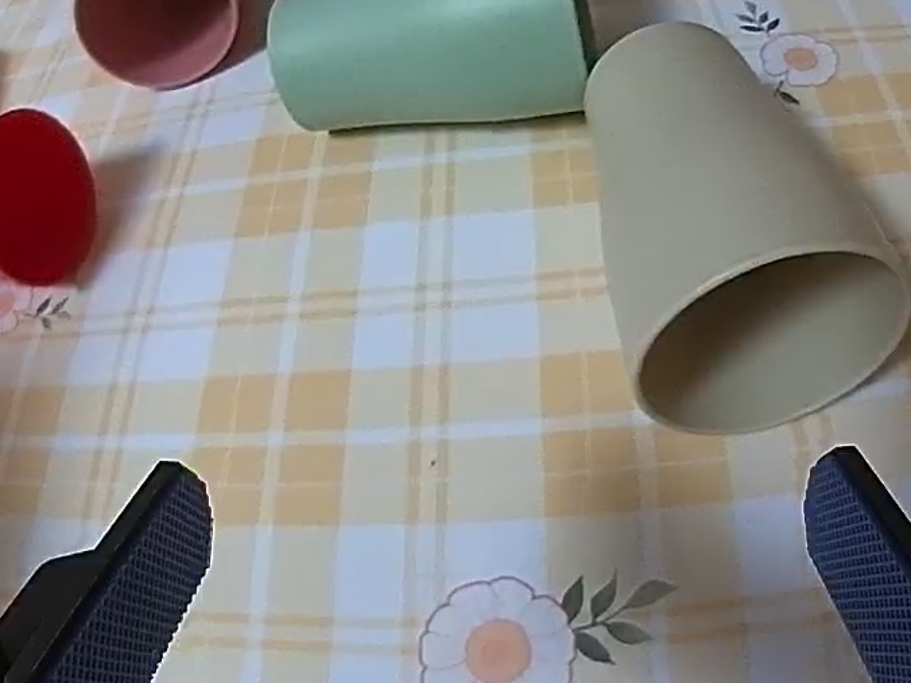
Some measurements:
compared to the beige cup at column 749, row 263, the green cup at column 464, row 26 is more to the left in this shot.
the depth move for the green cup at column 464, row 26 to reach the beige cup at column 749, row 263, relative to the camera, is closer
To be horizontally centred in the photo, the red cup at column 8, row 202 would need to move right.
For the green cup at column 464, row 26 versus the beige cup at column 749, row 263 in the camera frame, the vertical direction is up.
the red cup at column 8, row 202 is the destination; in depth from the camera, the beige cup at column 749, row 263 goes farther
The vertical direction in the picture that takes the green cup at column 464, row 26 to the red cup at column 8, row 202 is down.
